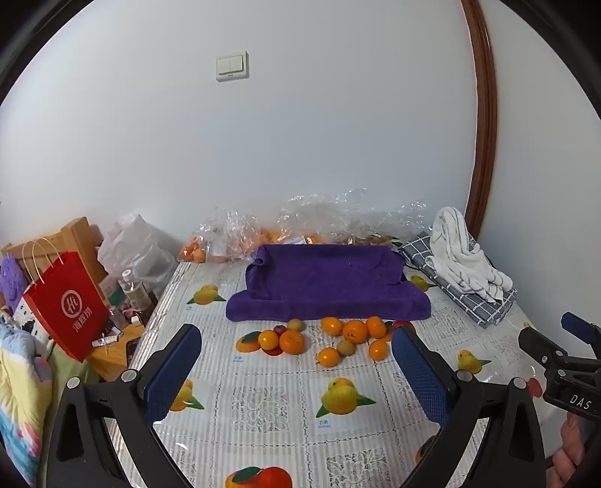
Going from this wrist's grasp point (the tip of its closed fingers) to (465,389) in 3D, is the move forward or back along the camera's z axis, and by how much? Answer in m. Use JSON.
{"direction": "back", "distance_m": 0.075}

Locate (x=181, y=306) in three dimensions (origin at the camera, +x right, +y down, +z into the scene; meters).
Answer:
(-0.244, 0.097, 0.440)

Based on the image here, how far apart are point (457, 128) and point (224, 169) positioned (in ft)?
2.435

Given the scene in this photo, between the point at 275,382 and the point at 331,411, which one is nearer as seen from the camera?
the point at 331,411

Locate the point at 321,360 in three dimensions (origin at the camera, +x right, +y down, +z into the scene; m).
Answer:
(0.037, 0.151, 0.325)

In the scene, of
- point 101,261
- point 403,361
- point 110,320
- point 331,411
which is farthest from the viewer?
point 110,320

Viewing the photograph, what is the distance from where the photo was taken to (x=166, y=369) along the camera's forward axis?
73mm

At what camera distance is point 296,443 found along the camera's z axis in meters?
0.228

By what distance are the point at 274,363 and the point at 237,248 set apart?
31.3 centimetres

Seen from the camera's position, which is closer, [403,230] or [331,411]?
[331,411]

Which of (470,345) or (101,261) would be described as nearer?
(470,345)

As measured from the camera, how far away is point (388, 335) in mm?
377

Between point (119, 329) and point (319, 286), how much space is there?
0.645m

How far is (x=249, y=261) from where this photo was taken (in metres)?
0.578

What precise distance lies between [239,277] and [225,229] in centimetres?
13.5

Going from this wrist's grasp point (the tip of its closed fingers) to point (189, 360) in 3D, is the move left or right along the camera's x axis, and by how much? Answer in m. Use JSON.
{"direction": "left", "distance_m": 0.050}

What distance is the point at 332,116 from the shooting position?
1.708 feet

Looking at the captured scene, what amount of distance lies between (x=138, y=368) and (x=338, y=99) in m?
0.751

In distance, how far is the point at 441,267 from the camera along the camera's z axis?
18.42 inches

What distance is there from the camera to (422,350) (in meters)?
0.084

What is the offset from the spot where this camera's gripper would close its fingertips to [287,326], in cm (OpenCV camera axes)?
(-1.6, 7.9, 26.1)

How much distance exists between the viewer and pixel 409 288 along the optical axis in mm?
430

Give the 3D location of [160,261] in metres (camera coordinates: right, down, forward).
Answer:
(-0.417, 0.003, 0.621)

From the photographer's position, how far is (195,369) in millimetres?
322

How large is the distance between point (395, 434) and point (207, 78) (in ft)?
2.766

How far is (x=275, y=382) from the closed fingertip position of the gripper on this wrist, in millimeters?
234

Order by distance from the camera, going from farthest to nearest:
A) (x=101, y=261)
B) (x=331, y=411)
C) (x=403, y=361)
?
(x=101, y=261)
(x=331, y=411)
(x=403, y=361)
